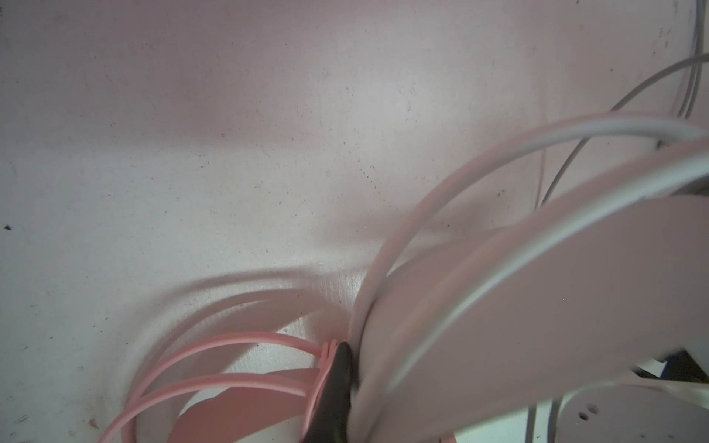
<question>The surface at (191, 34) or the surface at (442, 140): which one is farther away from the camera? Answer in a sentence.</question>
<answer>Given the surface at (191, 34) and the surface at (442, 140), the farther one from the lens is the surface at (442, 140).</answer>
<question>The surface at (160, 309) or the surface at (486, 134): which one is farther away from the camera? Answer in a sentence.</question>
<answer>Given the surface at (160, 309) and the surface at (486, 134), the farther one from the lens is the surface at (486, 134).</answer>
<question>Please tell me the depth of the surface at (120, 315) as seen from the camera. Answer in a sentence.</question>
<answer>From the viewpoint of this photo, the surface at (120, 315) is 6.0 in away.</answer>
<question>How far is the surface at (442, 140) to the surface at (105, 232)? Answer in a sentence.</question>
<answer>The estimated distance from the surface at (105, 232) to the surface at (442, 140) is 8.7 in.</answer>
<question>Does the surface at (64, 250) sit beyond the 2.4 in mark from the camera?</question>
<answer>yep</answer>
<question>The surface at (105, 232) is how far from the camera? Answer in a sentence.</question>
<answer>From the viewpoint of this photo, the surface at (105, 232) is 5.5 in away.</answer>
